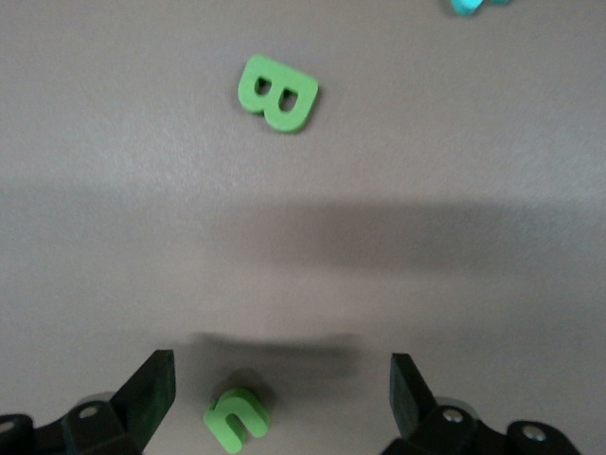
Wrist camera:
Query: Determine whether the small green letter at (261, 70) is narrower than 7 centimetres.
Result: yep
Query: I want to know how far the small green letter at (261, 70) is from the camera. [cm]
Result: Approximately 15.0 centimetres.
